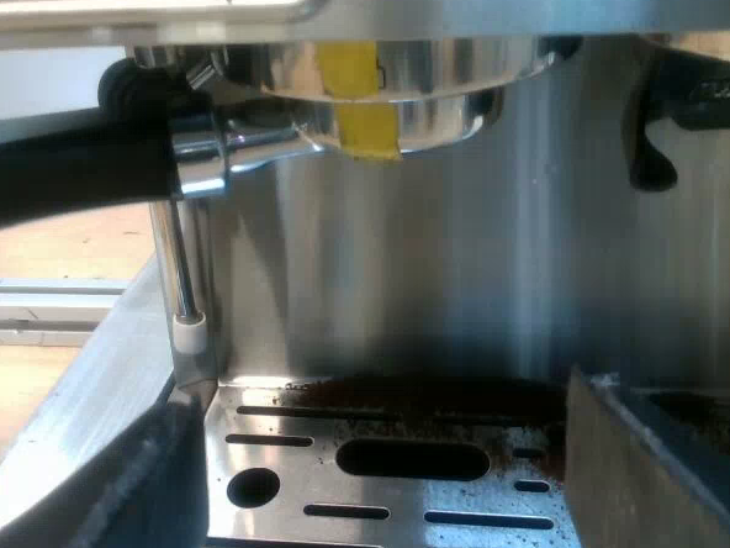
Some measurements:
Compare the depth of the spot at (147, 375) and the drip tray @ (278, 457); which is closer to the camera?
the drip tray @ (278, 457)

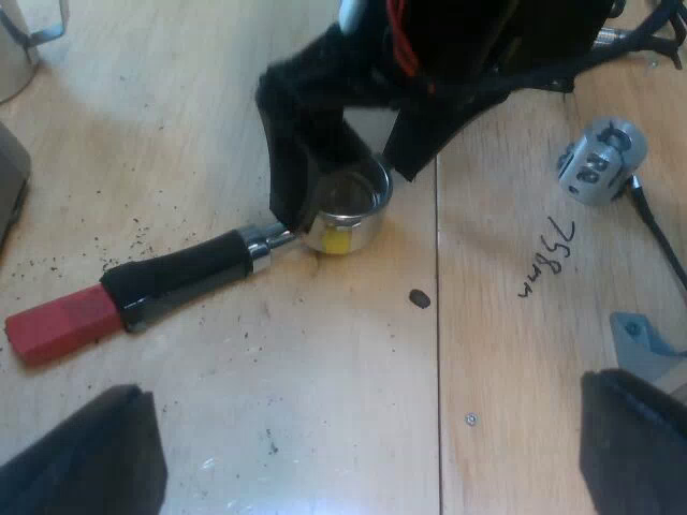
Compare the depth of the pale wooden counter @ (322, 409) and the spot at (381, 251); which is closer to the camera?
the pale wooden counter @ (322, 409)

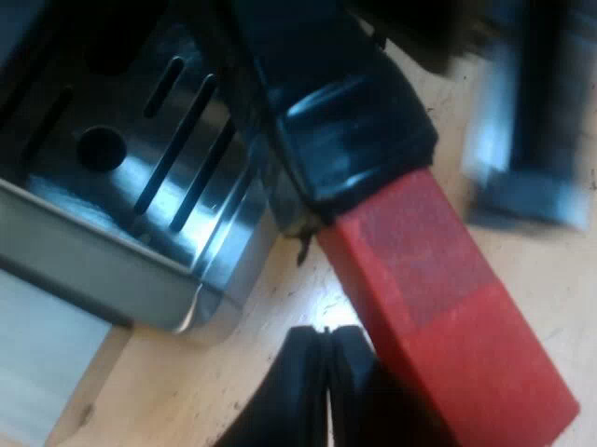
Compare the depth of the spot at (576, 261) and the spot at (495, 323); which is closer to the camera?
the spot at (495, 323)

